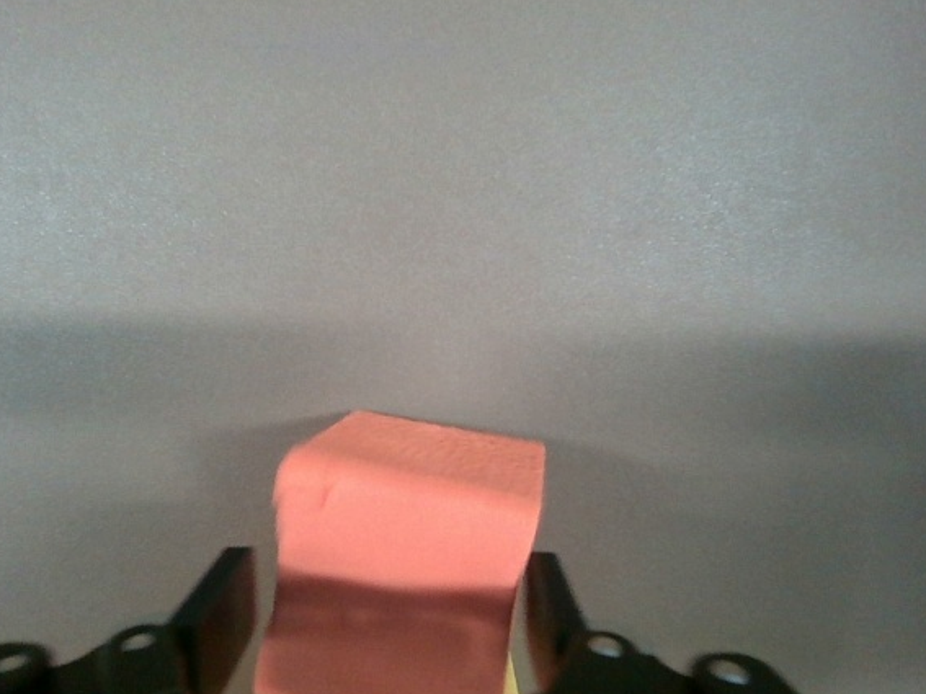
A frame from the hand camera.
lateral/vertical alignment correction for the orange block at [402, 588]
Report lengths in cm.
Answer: 0.4 centimeters right and 1.3 centimeters up
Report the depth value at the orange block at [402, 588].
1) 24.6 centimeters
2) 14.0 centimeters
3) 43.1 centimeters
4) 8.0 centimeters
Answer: 2
